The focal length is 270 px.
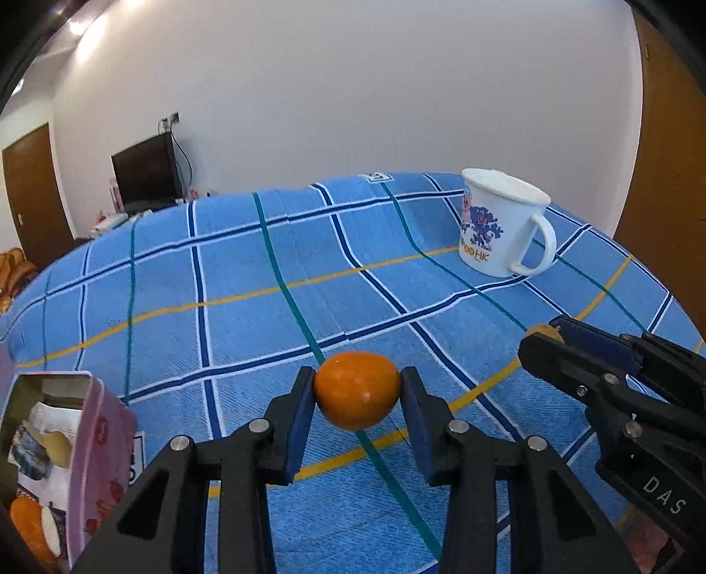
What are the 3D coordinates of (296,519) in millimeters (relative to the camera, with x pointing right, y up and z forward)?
(-29, -104, 98)

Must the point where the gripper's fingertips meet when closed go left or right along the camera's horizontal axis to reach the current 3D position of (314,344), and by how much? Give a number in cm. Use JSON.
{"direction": "left", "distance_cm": 2.9}

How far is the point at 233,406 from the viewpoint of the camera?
0.144 meters

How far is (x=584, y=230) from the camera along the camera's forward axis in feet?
0.846

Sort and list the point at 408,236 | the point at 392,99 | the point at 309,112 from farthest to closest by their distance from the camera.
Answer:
the point at 309,112 > the point at 392,99 > the point at 408,236

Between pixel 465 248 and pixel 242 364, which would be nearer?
pixel 242 364

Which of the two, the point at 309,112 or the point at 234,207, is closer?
the point at 234,207

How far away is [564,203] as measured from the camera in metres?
0.946

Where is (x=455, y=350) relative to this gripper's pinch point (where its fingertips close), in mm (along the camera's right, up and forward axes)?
(70, 2, 52)

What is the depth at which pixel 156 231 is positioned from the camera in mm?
230

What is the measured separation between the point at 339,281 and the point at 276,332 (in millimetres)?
79

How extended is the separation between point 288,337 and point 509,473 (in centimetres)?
16.3

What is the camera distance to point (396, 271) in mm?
260

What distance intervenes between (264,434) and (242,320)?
0.474 feet

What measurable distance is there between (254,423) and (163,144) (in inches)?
69.03

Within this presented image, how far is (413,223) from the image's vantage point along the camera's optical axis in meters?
0.304

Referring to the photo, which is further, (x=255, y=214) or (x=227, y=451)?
(x=255, y=214)

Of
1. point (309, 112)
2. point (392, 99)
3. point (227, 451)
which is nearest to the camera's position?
point (227, 451)

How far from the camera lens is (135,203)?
1392 millimetres

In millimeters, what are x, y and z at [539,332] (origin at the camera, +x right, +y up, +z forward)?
(89, -13, 109)

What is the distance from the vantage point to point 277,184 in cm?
127.3

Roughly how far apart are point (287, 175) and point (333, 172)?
0.247 m

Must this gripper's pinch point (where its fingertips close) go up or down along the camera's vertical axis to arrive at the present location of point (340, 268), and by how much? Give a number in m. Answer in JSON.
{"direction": "up", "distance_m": 0.070}

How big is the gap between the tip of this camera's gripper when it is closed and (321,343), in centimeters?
6.2

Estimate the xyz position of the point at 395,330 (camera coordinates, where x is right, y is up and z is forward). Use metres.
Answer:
(0.029, -0.019, 0.199)

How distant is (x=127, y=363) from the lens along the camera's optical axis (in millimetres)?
160

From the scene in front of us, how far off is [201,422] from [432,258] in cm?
26.1
